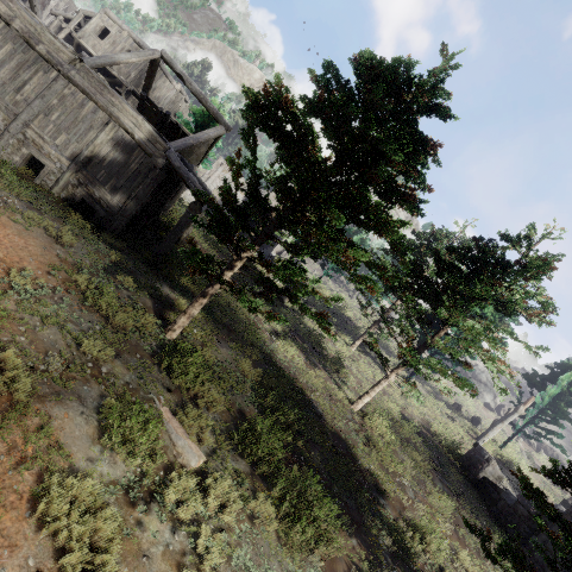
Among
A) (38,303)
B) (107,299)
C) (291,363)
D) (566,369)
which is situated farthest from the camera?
(566,369)

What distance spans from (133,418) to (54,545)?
7.24ft

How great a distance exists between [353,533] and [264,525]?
357 cm

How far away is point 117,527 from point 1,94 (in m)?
15.1

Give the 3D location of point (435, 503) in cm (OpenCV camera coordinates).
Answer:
(566, 818, 1550)

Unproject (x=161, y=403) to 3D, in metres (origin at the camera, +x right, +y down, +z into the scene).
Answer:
(-2.81, 2.58, 8.67)

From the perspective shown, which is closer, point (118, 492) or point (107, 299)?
point (118, 492)

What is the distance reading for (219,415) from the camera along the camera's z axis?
998 cm

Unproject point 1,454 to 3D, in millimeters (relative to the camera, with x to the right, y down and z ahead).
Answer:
(-3819, 2235, 5191)

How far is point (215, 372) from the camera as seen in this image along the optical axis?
11497 mm

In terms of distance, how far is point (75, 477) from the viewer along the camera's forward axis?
18.7ft

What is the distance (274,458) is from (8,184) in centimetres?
1080

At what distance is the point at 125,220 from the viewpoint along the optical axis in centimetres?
1448

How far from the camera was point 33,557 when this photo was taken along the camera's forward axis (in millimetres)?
4815

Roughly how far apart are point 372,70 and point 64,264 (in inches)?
376

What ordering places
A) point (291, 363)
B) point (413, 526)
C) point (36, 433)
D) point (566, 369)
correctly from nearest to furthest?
point (36, 433) < point (413, 526) < point (291, 363) < point (566, 369)

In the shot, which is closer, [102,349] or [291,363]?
[102,349]

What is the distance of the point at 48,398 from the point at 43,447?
90 cm

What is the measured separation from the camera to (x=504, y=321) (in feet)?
90.1

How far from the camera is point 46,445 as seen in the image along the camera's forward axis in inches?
230

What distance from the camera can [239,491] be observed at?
8.16 m

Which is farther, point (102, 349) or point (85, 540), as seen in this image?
point (102, 349)

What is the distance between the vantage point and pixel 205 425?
9035mm
